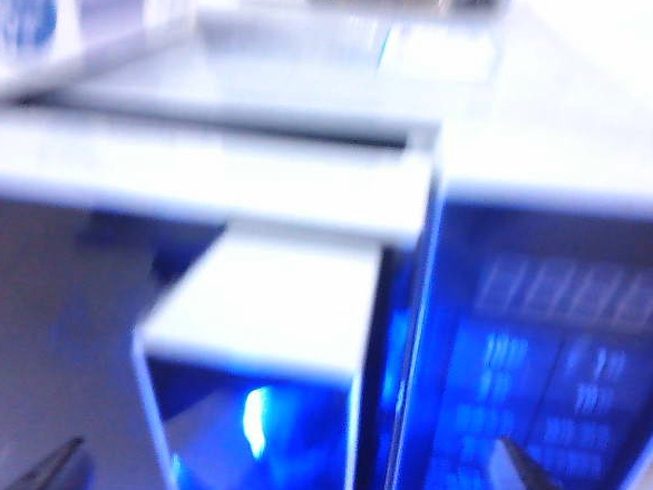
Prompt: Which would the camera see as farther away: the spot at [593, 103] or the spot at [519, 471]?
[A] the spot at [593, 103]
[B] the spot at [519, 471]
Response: A

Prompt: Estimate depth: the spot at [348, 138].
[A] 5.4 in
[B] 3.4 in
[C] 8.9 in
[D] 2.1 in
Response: A

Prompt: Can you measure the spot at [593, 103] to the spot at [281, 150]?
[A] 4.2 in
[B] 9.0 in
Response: A

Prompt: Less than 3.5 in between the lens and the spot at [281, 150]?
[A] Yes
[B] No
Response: B

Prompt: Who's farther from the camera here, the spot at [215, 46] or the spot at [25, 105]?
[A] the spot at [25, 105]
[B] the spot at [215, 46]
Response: B

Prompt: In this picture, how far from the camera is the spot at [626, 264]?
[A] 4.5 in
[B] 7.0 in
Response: A

